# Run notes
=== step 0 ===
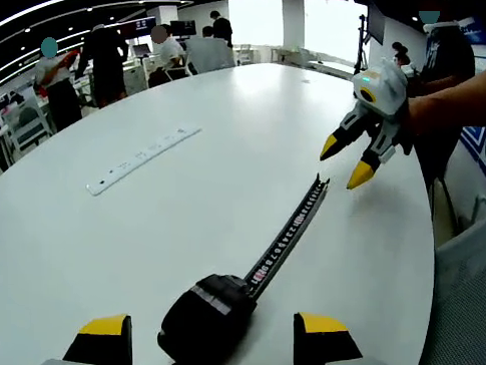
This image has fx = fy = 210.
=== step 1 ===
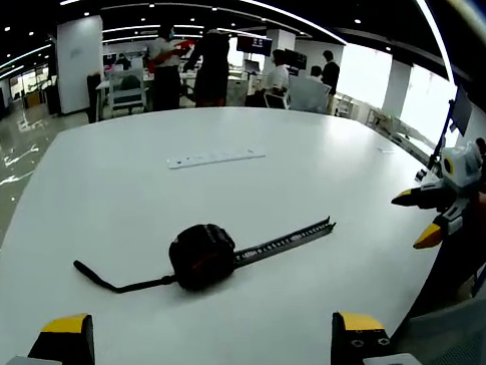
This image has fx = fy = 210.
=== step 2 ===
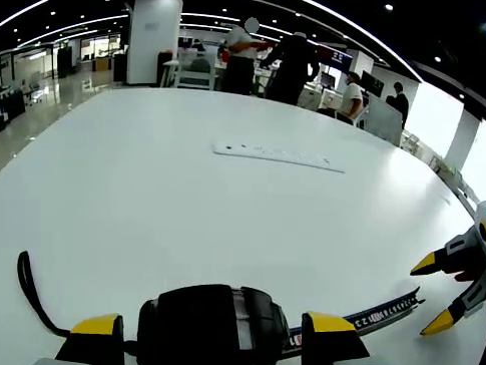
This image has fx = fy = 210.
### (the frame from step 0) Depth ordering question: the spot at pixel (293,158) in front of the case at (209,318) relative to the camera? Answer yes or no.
no

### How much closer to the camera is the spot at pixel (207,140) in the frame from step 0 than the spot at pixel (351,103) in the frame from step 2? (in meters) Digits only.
2.137

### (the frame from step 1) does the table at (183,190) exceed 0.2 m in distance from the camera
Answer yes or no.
yes

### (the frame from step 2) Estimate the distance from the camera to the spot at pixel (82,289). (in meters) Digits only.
0.130

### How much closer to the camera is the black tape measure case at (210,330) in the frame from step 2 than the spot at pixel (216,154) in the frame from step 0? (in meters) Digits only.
0.355

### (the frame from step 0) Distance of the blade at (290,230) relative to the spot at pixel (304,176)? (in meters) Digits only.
0.136

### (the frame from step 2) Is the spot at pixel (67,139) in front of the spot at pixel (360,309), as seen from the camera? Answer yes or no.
no

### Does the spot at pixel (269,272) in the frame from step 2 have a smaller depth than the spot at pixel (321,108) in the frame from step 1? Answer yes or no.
yes

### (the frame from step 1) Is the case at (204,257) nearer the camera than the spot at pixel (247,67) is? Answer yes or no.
yes

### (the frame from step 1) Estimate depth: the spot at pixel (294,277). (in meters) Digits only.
0.302

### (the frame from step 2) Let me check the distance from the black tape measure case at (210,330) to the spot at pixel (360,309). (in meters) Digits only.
0.199

